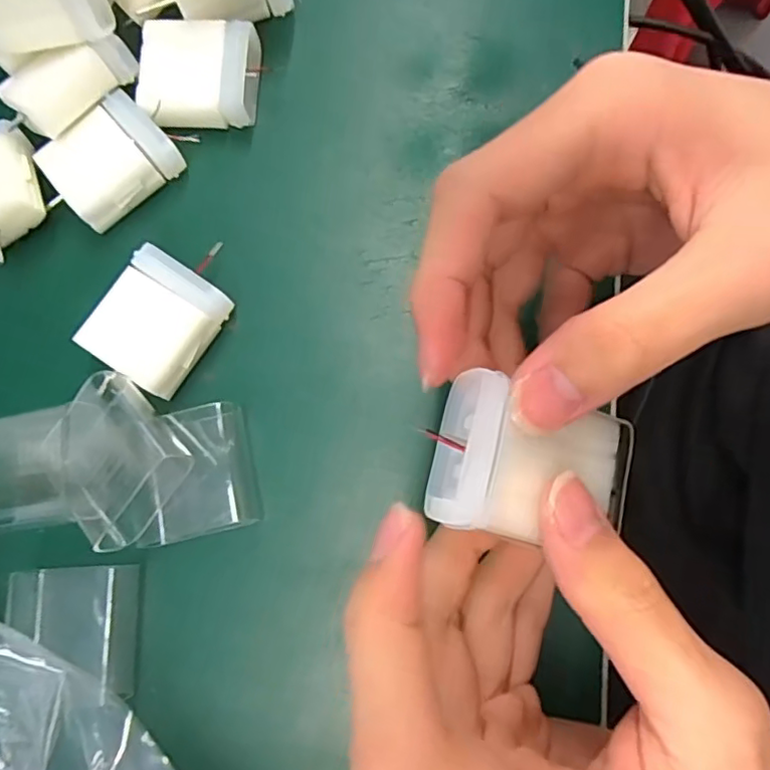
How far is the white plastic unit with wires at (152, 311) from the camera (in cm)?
23.2
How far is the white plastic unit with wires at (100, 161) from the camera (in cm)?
25.1
